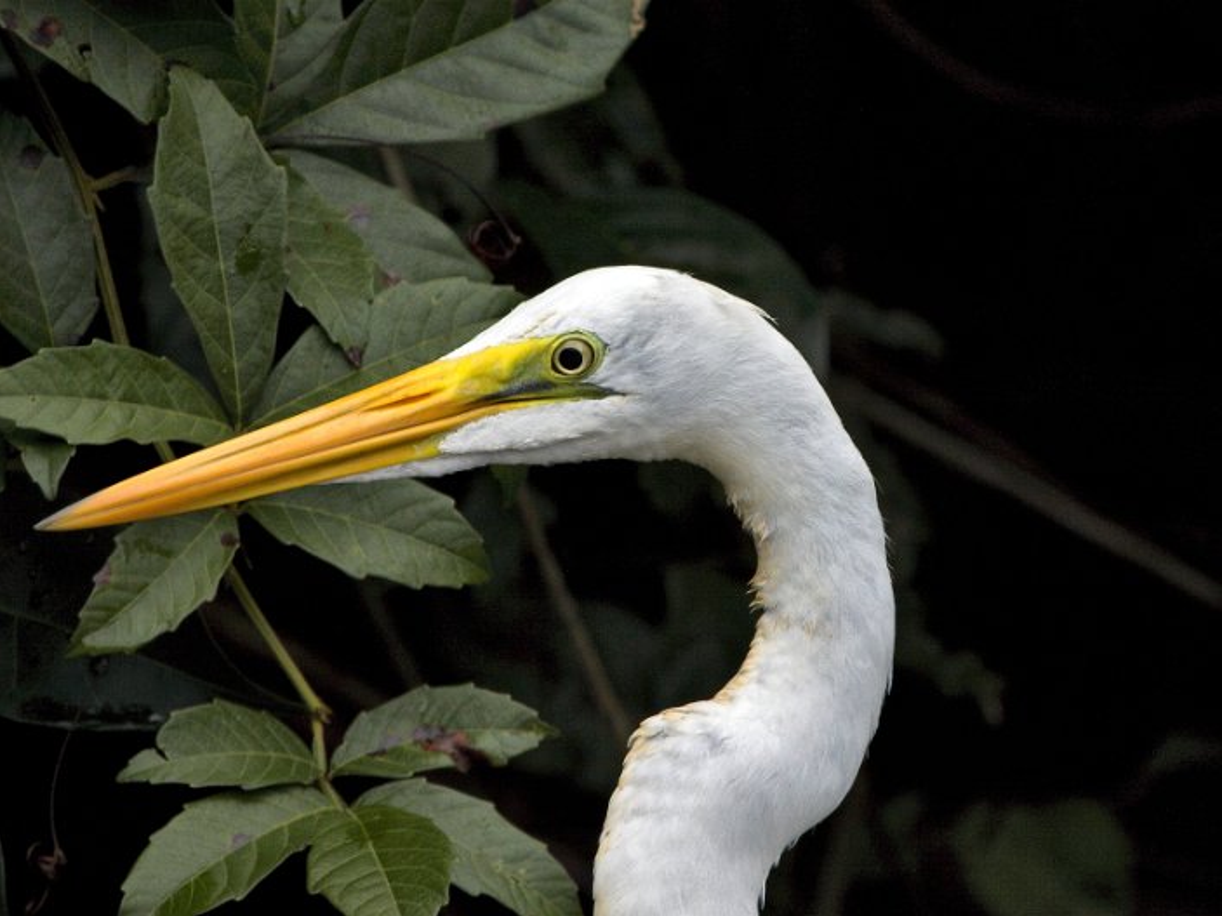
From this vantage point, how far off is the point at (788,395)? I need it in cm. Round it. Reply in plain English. 58 cm, roughly.
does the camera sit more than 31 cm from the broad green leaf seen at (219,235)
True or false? True
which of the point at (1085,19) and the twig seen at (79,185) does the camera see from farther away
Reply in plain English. The point at (1085,19), by depth.
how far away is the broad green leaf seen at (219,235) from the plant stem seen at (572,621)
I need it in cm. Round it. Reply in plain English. Approximately 29 cm.
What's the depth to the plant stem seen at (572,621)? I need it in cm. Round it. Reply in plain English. About 83 cm.
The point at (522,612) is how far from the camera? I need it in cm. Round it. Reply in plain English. Maybe 89 cm.
